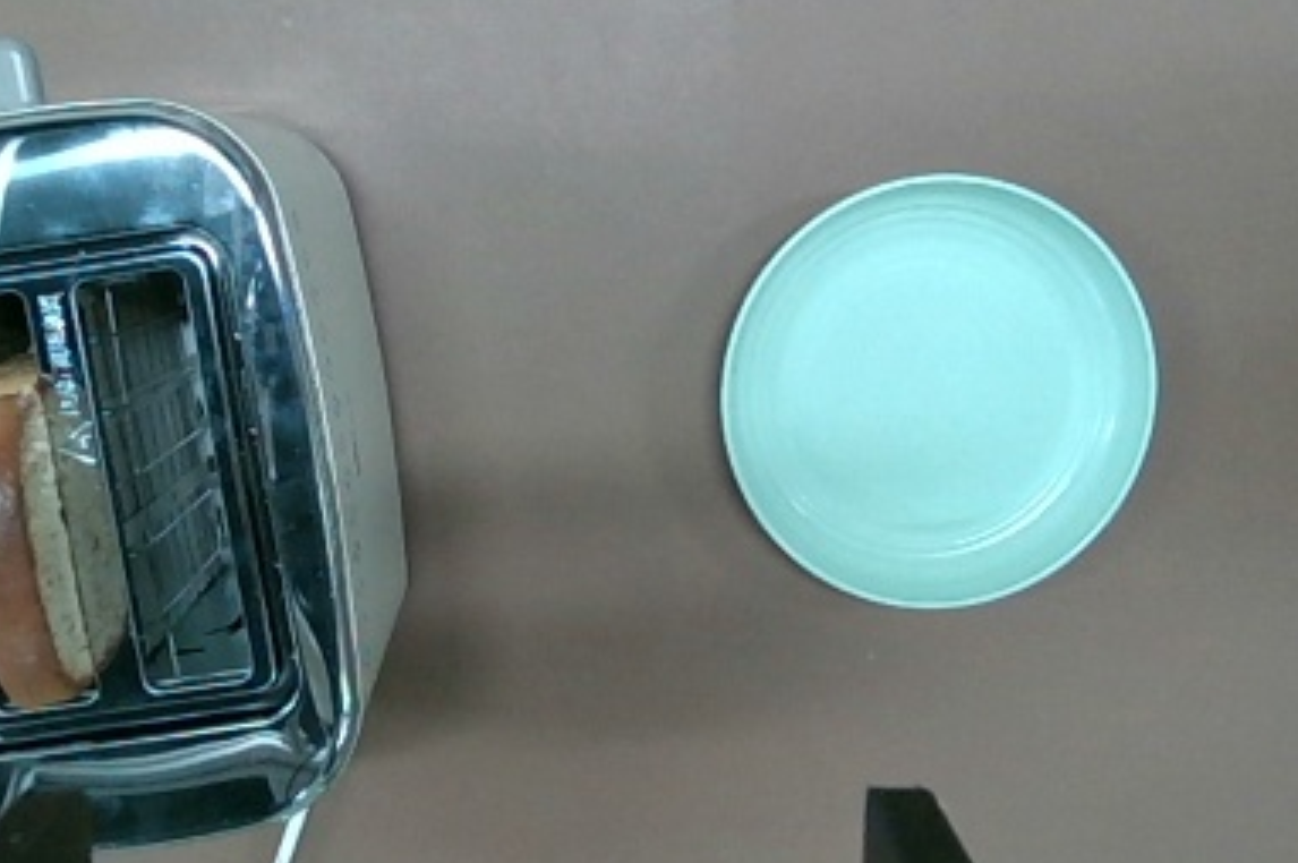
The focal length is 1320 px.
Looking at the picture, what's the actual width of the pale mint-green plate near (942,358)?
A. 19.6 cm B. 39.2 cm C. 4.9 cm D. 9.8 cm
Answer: A
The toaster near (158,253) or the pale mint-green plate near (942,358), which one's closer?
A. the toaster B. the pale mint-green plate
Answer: A
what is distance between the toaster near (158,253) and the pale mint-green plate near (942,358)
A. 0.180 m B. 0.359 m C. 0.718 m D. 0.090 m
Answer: B
